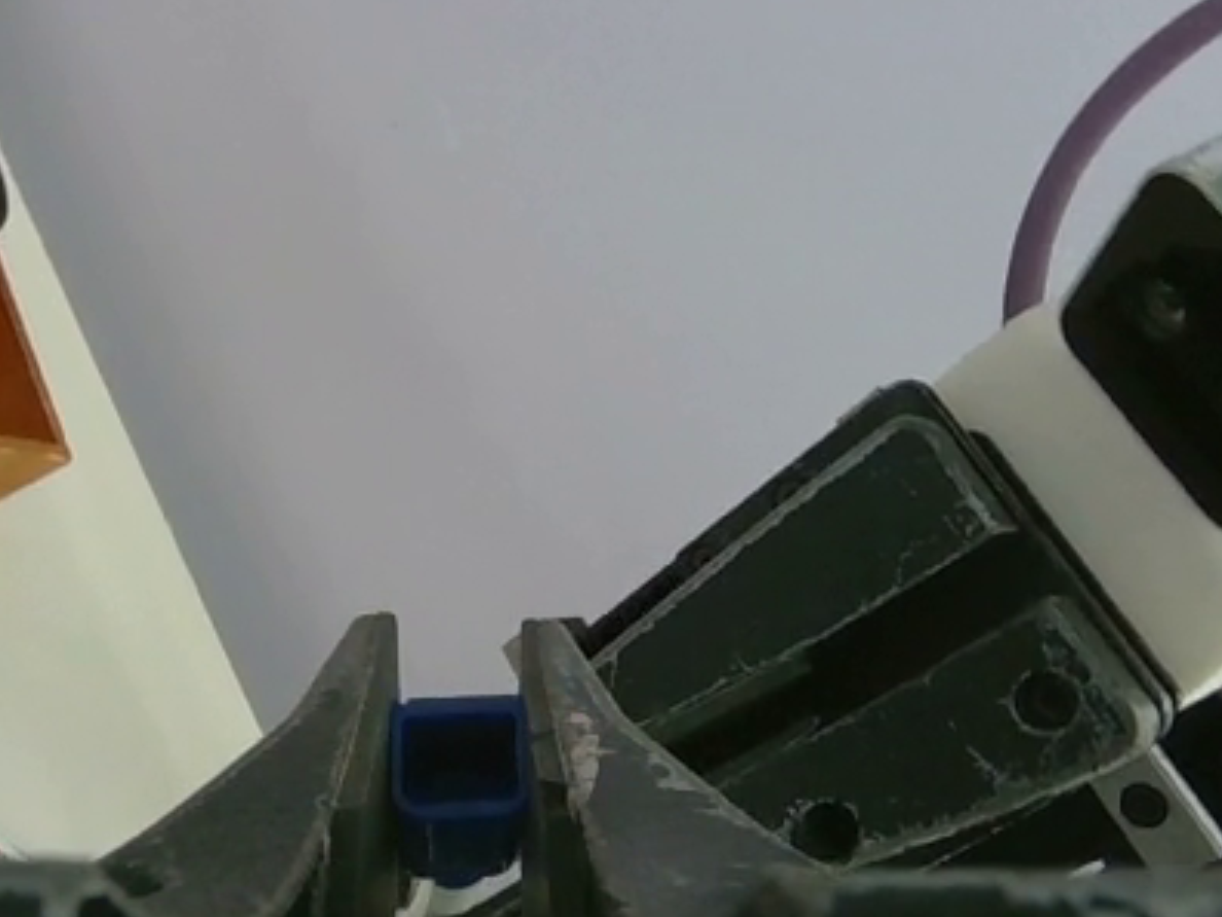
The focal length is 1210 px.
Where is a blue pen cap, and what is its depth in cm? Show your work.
Location: (455, 745)
Endpoints: (461, 699), (461, 884)
Apparent size = 884 - 699 = 185 px
True size ~ 1.9 cm
Depth = focal length * true size / apparent size = 1210 * 1.9 / 185 = 12.4 cm
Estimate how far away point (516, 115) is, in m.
0.669
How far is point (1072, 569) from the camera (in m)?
0.166
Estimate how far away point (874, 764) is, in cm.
16.0
